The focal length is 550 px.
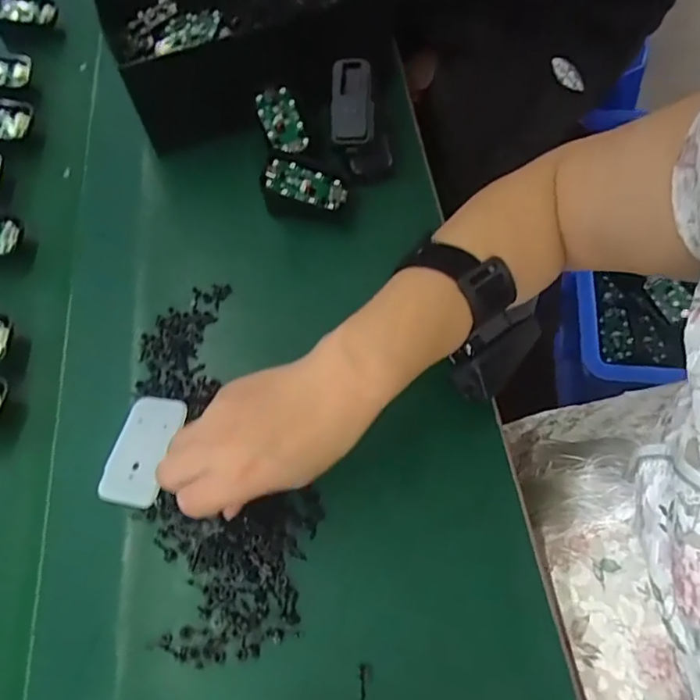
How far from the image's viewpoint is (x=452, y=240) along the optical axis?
377mm

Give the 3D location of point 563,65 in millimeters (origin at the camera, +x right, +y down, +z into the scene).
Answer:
(241, -321, 622)

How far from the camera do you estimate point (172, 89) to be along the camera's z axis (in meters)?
0.43

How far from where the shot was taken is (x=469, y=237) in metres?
0.38

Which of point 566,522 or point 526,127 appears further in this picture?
point 526,127

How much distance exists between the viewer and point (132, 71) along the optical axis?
0.41 metres

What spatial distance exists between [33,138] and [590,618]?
57.2cm

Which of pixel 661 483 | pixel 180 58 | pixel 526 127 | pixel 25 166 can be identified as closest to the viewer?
pixel 661 483

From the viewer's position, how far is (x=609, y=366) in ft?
1.85

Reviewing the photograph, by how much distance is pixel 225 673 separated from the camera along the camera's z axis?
0.31 metres

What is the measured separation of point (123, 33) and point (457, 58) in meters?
0.38

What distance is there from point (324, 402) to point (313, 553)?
0.341 ft

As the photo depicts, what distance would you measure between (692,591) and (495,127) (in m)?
0.61

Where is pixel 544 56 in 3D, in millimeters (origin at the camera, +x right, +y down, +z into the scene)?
(224, -337, 634)

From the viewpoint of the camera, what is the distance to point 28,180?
479 millimetres

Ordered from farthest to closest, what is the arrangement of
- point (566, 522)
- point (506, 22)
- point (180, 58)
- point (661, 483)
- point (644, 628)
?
1. point (506, 22)
2. point (180, 58)
3. point (566, 522)
4. point (644, 628)
5. point (661, 483)

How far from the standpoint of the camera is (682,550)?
0.22 meters

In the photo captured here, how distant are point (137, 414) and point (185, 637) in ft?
0.46

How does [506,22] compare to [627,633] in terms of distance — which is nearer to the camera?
[627,633]

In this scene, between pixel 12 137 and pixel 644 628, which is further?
pixel 12 137

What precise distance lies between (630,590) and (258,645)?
21.1cm

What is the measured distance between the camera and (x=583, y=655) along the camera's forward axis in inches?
12.34

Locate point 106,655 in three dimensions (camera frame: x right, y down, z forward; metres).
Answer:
(-0.137, 0.173, 0.311)
